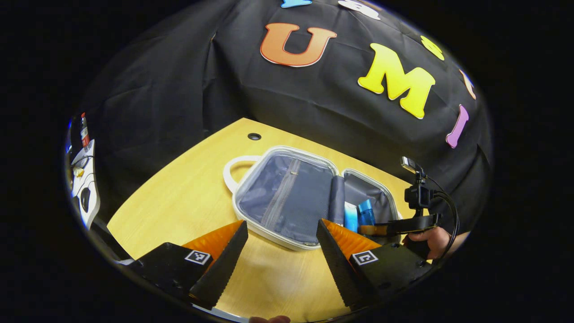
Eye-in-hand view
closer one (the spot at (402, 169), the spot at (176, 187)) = the spot at (176, 187)
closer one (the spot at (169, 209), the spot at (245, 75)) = the spot at (169, 209)
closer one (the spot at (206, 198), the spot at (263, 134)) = the spot at (206, 198)
